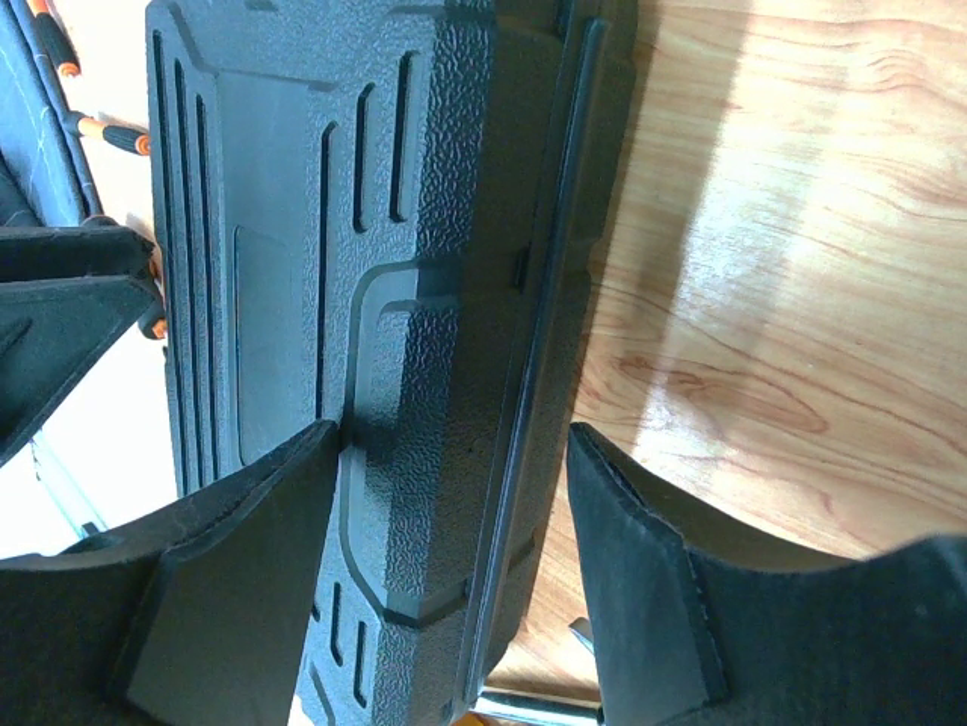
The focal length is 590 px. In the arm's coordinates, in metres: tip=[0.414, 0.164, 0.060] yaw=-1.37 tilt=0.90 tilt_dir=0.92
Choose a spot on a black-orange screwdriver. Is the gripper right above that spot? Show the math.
Black-orange screwdriver: pixel (52, 37)
Spot straight below the gripper: (453, 436)
Error right in the picture ≈ -0.396 m
Error up in the picture ≈ 0.171 m
Picture right, in the arm's axes = (cos(yaw), sin(yaw)) = (cos(-1.37), sin(-1.37)) = (0.199, -0.980)
Picture up, in the arm's axes = (-sin(yaw), cos(yaw)) = (0.980, 0.199)
Move = error right * picture right + error up * picture up = -0.396 * (0.199, -0.980) + 0.171 * (0.980, 0.199) = (0.089, 0.422) m
Goal = tip + move = (0.414, 0.164) + (0.089, 0.422) = (0.503, 0.586) m
Length of the move = sqrt(0.089^2 + 0.422^2) = 0.431 m
Lined up (within 0.02 m)? 0.431 >= 0.02, so no
